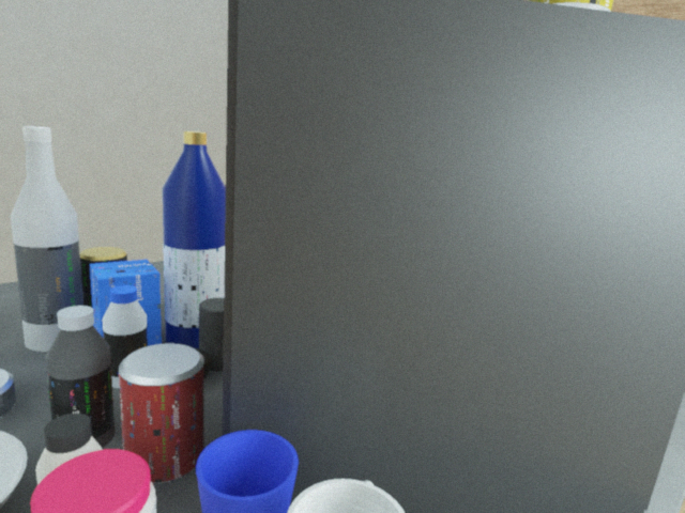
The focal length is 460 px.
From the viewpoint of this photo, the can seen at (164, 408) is 401 millimeters away.
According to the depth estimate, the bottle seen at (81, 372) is 430 millimeters from the camera.
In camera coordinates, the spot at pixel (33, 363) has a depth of 604 millimeters.
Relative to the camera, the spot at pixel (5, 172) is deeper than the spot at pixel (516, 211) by 1937 millimeters.
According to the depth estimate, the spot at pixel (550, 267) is 357 millimeters from the camera.
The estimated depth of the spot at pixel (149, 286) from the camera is 623 millimeters.
